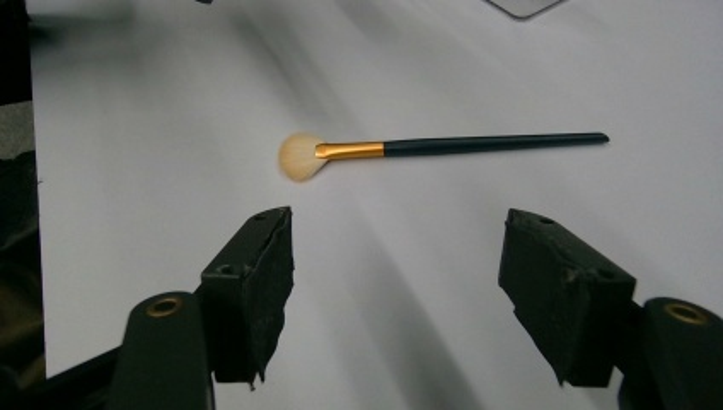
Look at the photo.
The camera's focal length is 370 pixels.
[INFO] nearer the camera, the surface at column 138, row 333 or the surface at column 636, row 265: The surface at column 138, row 333
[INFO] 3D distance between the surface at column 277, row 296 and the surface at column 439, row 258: 9cm
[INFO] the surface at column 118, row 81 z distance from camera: 26cm
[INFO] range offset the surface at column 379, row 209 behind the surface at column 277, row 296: 9cm
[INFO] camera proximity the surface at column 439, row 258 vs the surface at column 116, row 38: The surface at column 439, row 258
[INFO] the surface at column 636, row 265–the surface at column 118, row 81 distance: 33cm
